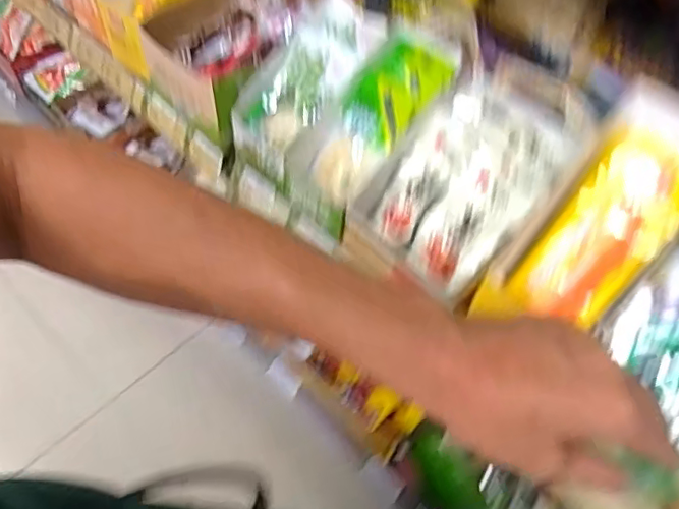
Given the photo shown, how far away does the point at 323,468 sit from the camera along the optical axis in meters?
1.01

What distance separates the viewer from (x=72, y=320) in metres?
1.13

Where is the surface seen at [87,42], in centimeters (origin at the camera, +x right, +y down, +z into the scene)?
(-37.6, -31.6, 89.6)

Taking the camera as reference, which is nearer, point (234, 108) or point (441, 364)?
point (441, 364)

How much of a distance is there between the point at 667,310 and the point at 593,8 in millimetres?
290

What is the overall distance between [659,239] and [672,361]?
96 millimetres

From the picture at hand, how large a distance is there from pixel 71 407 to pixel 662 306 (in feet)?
3.43

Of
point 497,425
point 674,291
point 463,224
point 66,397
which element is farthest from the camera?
point 66,397

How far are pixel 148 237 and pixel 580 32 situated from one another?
0.48 meters

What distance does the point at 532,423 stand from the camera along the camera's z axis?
0.29m

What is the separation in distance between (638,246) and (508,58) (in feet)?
0.71

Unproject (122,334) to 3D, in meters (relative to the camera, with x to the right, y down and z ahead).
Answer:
(-0.420, 0.155, 1.158)

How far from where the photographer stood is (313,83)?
65.4 centimetres

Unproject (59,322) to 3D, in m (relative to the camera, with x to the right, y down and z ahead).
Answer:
(-0.525, 0.127, 1.122)

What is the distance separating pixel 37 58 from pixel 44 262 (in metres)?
1.00

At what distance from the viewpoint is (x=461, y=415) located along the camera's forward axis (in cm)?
30.3

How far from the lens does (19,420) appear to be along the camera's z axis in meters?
1.10

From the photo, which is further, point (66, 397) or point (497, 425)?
point (66, 397)

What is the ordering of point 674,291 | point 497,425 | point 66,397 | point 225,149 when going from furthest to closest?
point 66,397 > point 225,149 > point 674,291 > point 497,425

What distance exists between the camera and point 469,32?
591 mm

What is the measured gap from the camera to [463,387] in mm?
299

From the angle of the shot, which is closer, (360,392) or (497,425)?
(497,425)

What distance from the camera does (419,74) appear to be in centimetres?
62.6
